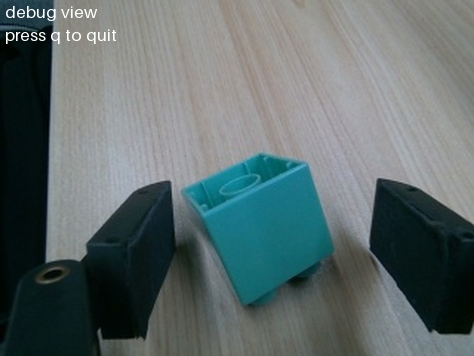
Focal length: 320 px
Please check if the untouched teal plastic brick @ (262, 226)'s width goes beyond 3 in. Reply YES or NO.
NO.

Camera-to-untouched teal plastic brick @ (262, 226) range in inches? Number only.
3.4

